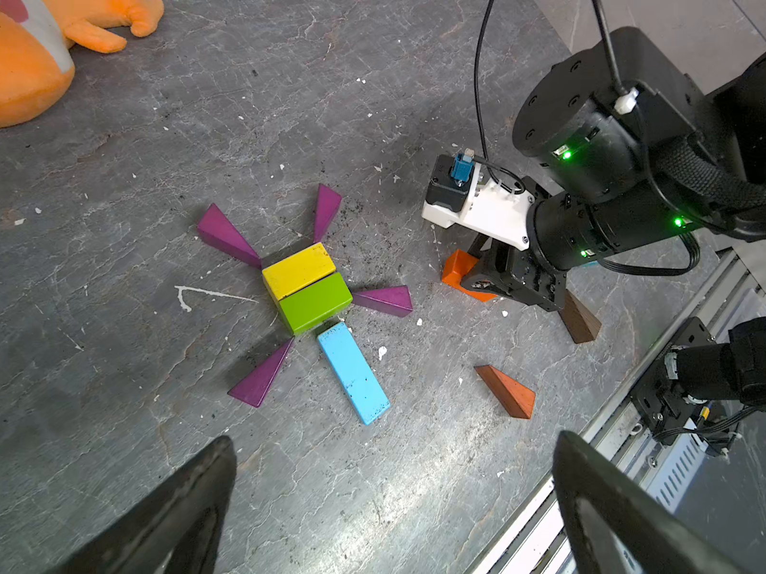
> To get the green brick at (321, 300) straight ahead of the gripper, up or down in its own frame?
Shift down.
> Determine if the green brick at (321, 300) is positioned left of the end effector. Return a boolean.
true
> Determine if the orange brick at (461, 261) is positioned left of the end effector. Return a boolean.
false
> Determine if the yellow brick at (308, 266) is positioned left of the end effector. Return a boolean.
true
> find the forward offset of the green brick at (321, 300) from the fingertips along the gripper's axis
18.5 centimeters along the approach axis.
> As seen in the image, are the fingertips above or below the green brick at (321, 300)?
The fingertips appear below the green brick at (321, 300) in the image.
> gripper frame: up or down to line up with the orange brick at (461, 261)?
Go down.
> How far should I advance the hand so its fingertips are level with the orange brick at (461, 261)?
That'd be 25.9 centimeters.
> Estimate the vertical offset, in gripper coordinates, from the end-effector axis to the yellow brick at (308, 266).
You'd move 3.8 centimeters down.
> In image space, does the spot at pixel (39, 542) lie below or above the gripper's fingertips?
In the photo, the spot at pixel (39, 542) is below the gripper's fingertips.
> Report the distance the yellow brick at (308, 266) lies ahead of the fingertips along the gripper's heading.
Roughly 20.3 centimeters ahead of the tips.
